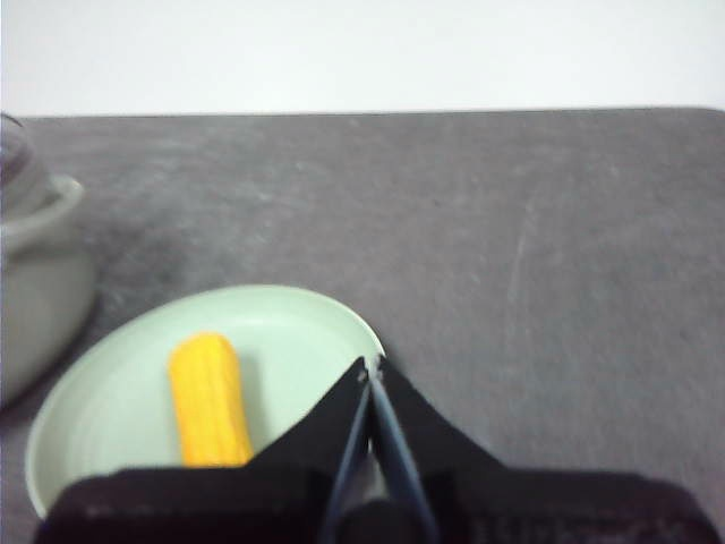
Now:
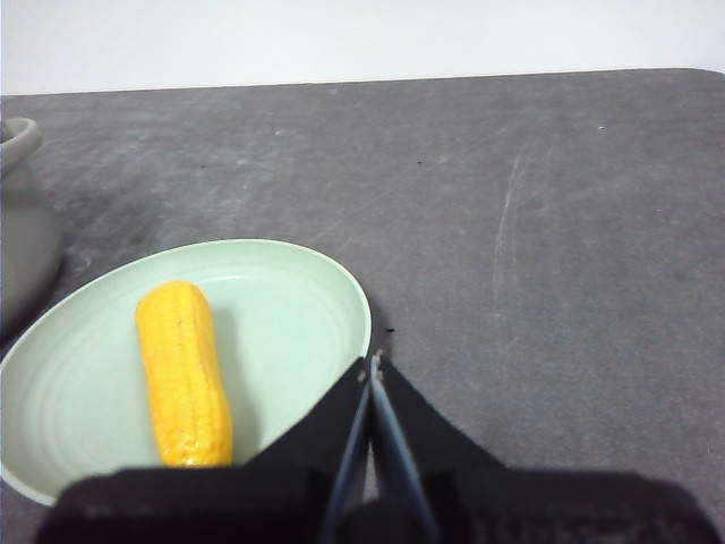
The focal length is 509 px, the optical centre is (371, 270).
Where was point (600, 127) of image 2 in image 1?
[614, 171]
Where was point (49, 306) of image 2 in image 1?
[84, 345]
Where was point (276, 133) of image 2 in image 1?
[298, 167]
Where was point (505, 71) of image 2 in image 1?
[521, 106]
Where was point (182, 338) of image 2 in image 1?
[213, 391]
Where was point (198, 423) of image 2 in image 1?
hidden
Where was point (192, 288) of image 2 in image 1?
[219, 339]
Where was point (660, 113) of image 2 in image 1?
[673, 157]
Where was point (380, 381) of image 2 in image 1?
on the gripper
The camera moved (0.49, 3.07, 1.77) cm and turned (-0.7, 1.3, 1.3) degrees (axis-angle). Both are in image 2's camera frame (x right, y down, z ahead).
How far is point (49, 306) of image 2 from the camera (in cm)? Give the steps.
Match in image 1: (84, 345)
Lens distortion: small
Without the rotation = (84, 345) rotated by (0.7, -1.3, -1.3) degrees = (71, 346)
Parallax in y = 346 - 306 = 40 px
Pixels from centre = 346 - 270 = 76 px
Depth = (focal length × move down - pixels from centre × move ahead) / parallax = (509 × 3.07 - 76 × 1.77) / 40 = (1562.63 - 134.52) / 40 = 1428.11 / 40 = 35.7 cm
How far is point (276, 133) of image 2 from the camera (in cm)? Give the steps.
Match in image 1: (298, 167)
Lens distortion: small
Without the rotation = (298, 167) rotated by (0.7, -1.3, -1.3) degrees = (284, 162)
Parallax in y = 162 - 133 = 29 px
Pixels from centre = 162 - 270 = -108 px
Depth = (focal length × move down - pixels from centre × move ahead) / parallax = (509 × 3.07 - (-108) × 1.77) / 29 = (1562.63 - (-191.16)) / 29 = 1753.79 / 29 = 60.5 cm
